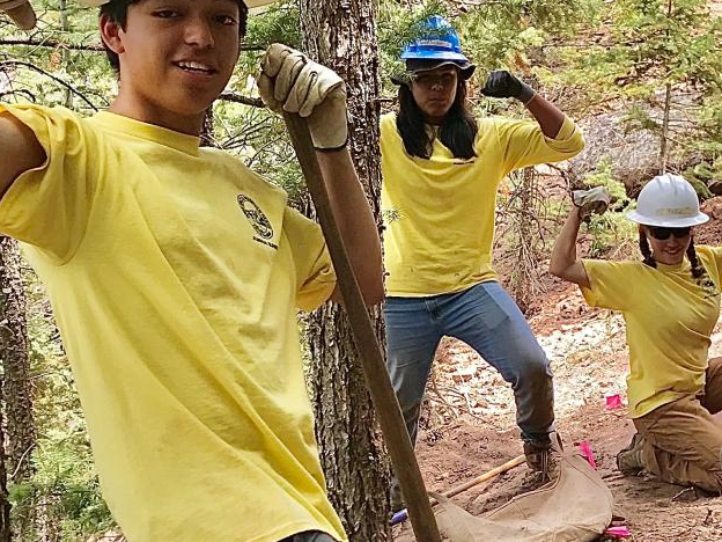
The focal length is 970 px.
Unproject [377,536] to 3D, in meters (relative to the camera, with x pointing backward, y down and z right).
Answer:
(-4.15, 1.13, 0.07)

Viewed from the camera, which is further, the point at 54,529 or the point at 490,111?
the point at 490,111

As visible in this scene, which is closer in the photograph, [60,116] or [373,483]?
[60,116]

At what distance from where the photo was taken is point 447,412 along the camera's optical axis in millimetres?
8372

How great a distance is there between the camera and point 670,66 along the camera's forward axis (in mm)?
8669

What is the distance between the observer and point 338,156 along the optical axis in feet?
8.36

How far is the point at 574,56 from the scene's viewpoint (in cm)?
904

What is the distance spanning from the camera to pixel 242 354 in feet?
6.37

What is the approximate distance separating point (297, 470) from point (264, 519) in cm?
15

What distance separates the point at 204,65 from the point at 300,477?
2.88 ft

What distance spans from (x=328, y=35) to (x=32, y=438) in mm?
3307

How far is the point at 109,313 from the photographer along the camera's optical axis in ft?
6.11

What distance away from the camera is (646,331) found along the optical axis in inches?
208

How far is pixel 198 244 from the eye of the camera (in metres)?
1.95

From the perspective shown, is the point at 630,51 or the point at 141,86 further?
the point at 630,51

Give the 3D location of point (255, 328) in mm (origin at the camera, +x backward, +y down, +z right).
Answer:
(-1992, 117, -216)

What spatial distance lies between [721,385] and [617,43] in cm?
441

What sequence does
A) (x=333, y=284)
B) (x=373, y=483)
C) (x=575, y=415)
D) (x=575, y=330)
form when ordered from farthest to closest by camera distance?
(x=575, y=330) → (x=575, y=415) → (x=373, y=483) → (x=333, y=284)

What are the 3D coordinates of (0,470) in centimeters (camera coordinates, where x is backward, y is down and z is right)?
(-353, 72, -130)

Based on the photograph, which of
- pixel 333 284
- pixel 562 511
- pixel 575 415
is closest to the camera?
pixel 333 284

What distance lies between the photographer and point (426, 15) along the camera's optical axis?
14.4 feet

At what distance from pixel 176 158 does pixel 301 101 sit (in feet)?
1.55

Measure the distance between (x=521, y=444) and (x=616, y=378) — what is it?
5.55ft
